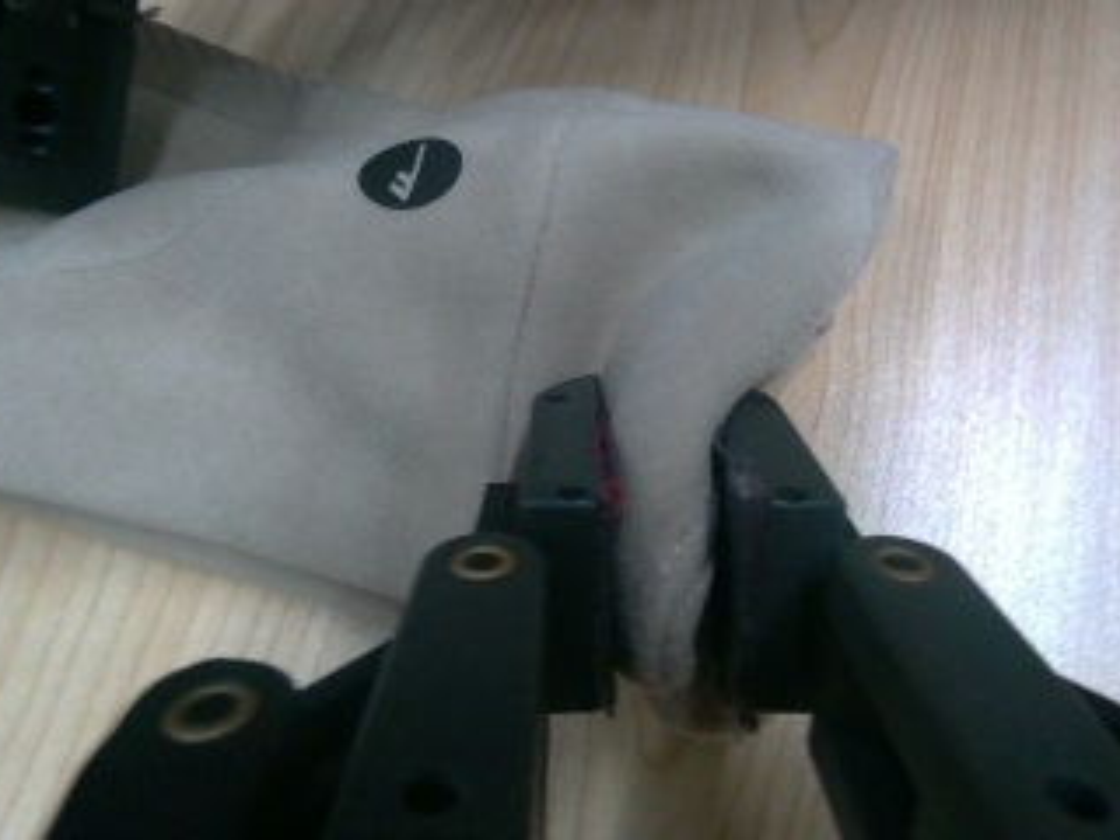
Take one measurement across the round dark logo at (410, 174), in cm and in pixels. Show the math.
Actual size ≈ 1.6 cm
Endpoints: (368, 196), (456, 152)
Apparent size = √((456 − 368)² + (196 − 152)²) = 98 px
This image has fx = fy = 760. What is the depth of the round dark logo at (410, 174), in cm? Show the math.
Distance = focal length × actual size / apparent size = 760 × 1.6 / 98 = 12.4 cm
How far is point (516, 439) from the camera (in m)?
0.103
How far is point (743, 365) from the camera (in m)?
0.099
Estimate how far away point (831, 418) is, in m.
0.114
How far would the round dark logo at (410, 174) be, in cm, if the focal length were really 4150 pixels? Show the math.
Distance = focal length × actual size / apparent size = 4150 × 1.6 / 98 = 67.8 cm
